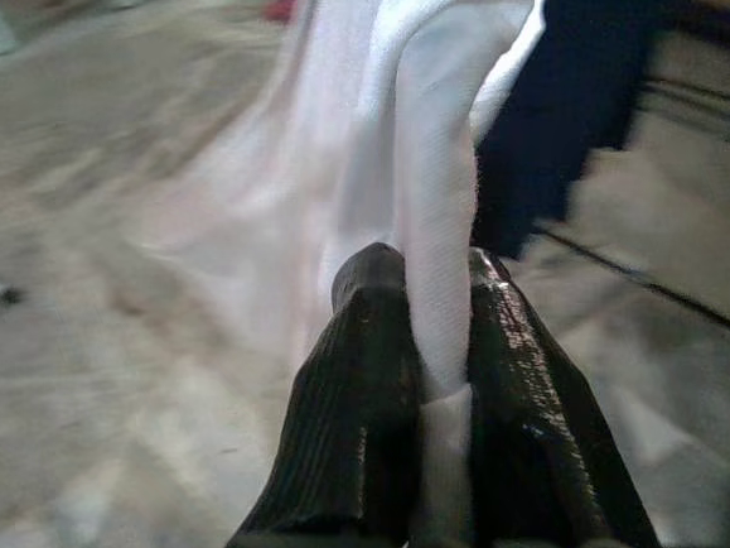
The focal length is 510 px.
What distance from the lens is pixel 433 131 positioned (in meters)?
0.06

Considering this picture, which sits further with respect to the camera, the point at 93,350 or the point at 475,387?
the point at 93,350

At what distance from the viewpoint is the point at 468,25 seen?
6.6 centimetres

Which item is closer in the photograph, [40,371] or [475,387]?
[475,387]

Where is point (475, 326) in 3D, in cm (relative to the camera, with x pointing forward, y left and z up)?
(6.4, -1.4, -0.6)

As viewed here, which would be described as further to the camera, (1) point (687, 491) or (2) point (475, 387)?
(1) point (687, 491)

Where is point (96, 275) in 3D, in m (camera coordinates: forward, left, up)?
(0.980, 0.505, -0.003)

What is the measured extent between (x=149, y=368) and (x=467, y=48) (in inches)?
35.83

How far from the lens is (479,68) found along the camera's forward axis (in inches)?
2.59

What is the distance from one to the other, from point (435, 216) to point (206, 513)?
82.7 cm

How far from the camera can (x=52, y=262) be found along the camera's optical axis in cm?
99.7

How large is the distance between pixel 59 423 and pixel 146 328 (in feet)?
0.62

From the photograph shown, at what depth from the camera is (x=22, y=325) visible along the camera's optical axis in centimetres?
91.7

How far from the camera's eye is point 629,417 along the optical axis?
860 mm

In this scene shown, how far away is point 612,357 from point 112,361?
0.87 metres

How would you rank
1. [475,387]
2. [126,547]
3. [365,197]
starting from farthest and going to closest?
1. [126,547]
2. [365,197]
3. [475,387]

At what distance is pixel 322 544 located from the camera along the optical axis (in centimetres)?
6.3

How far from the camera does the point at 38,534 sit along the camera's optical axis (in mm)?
771

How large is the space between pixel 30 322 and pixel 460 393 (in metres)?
1.05

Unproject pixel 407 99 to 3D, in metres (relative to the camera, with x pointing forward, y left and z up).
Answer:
(0.066, -0.006, 0.023)

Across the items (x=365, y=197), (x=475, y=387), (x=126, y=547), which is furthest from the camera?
(x=126, y=547)

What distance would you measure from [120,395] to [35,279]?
1.017 feet

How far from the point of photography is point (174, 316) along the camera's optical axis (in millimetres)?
928
